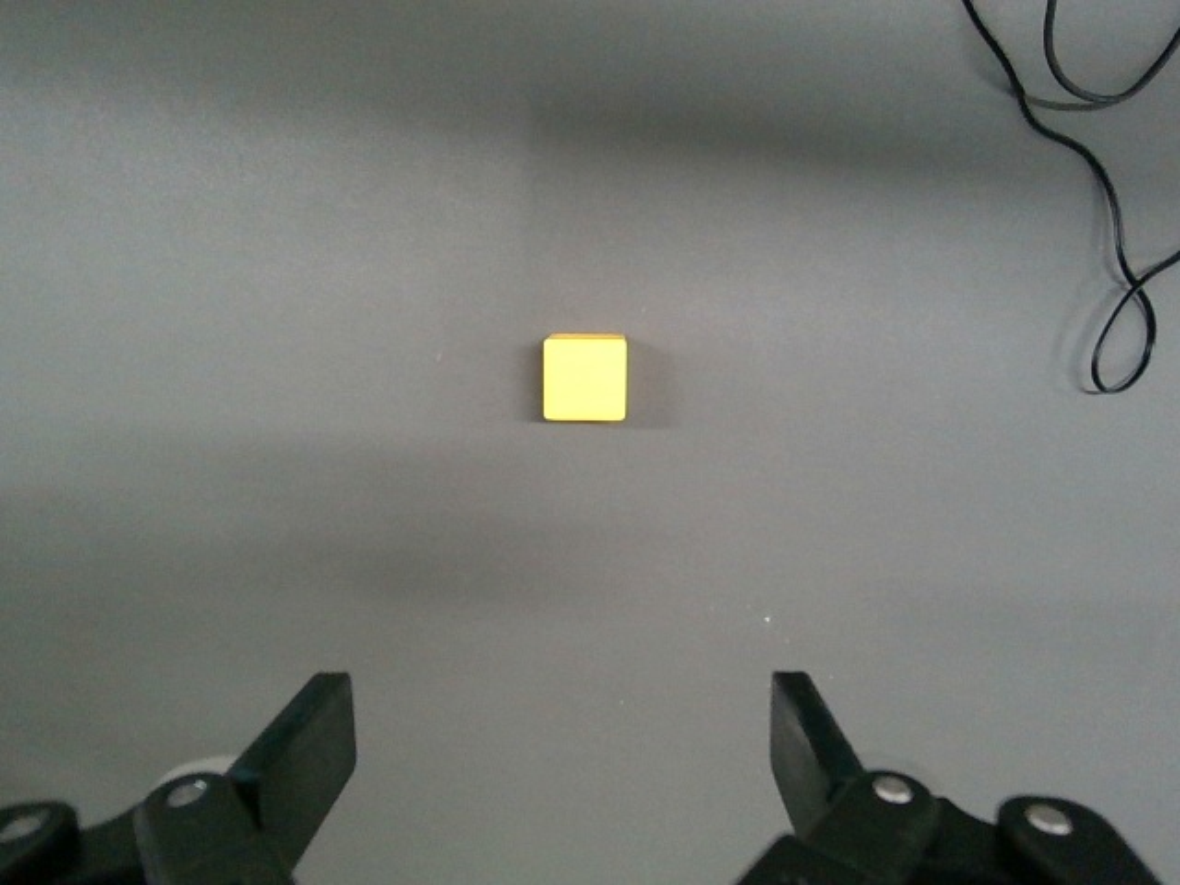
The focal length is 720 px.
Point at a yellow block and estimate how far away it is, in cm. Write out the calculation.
Position in the image: (583, 375)
Opposite edges: (585, 334), (585, 421)
Size in the image = 421 − 334 = 87 px
True size ≈ 5.3 cm
Distance = focal length × true size / size in the image = 720 × 5.3 / 87 = 43.9 cm
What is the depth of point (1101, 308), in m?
0.471
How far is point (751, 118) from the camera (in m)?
0.451
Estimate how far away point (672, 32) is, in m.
0.441
